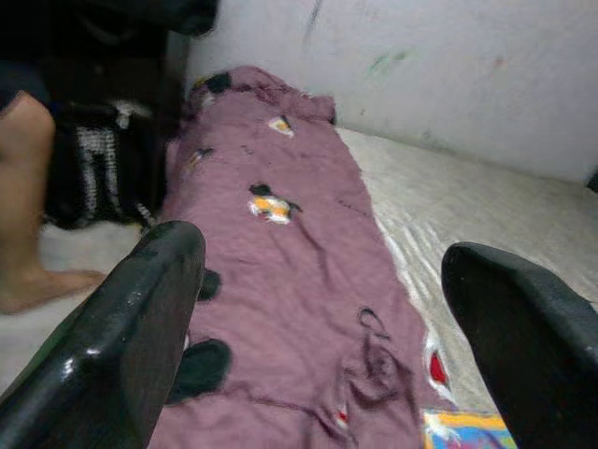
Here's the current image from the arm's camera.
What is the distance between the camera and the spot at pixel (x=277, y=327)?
50.8 cm.
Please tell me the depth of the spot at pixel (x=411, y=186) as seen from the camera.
115.6 cm.
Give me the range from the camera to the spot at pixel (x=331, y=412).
39.1 cm.
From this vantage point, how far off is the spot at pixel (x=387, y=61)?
136.4 cm.
